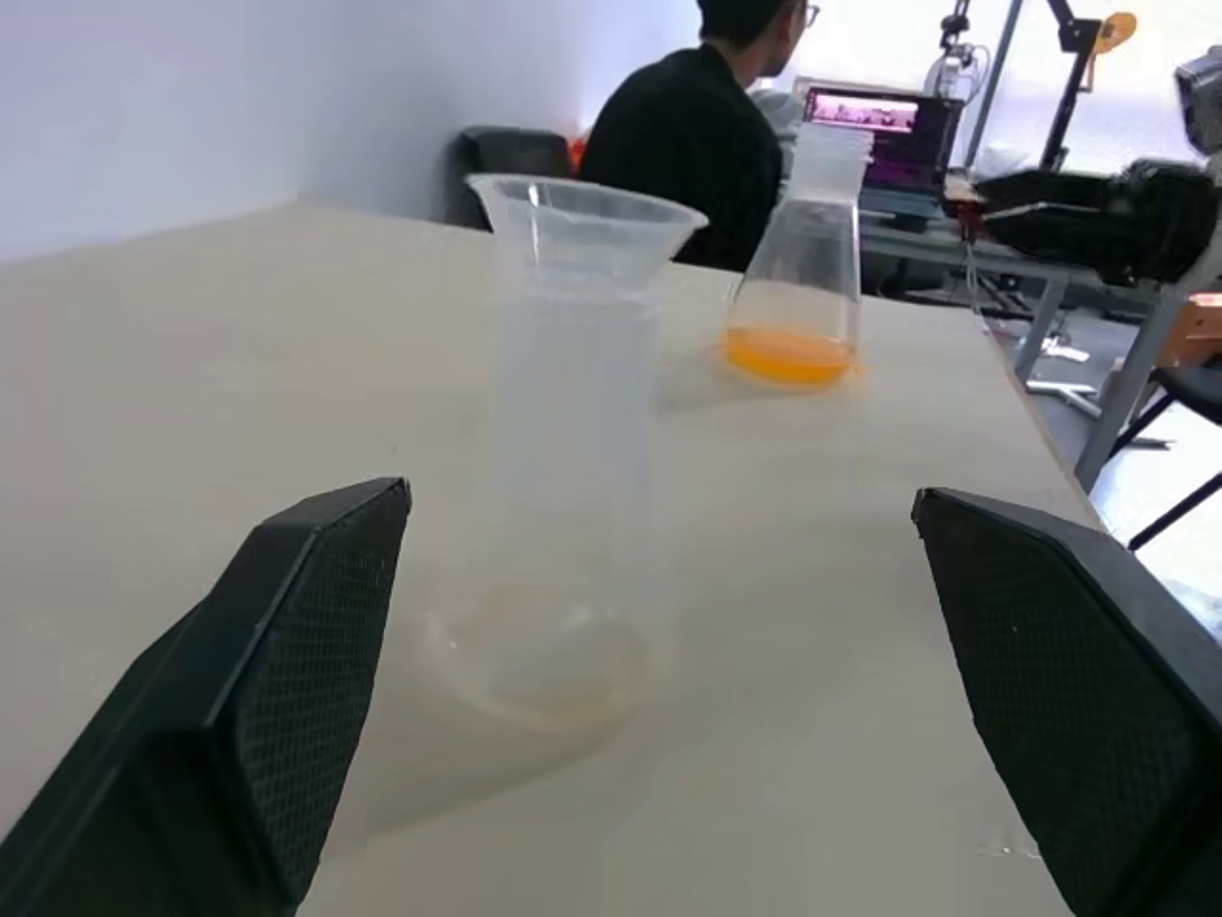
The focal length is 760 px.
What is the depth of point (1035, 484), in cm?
41.0
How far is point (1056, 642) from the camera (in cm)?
7.0
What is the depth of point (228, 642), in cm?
6.1
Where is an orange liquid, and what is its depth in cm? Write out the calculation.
Location: (791, 358)
Endpoints: (726, 348), (851, 365)
Apparent size = sqrt((851 - 726)^2 + (365 - 348)^2) = 126 px
Physical size ≈ 8.2 cm
Distance = focal length * physical size / apparent size = 760 * 8.2 / 126 = 49.5 cm
